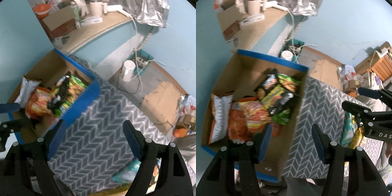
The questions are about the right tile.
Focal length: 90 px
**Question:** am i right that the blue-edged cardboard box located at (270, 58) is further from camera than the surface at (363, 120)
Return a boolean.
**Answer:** true

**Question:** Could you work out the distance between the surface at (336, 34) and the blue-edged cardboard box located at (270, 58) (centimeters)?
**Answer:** It comes to 118.0 centimeters.

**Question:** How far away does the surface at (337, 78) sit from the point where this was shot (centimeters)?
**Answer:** Estimated at 131.6 centimeters.

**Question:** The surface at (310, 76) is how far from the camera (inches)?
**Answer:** About 47.8 inches.

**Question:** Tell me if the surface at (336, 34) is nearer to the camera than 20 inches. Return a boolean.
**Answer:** false

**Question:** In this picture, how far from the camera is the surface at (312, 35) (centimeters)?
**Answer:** Close to 105.2 centimeters.

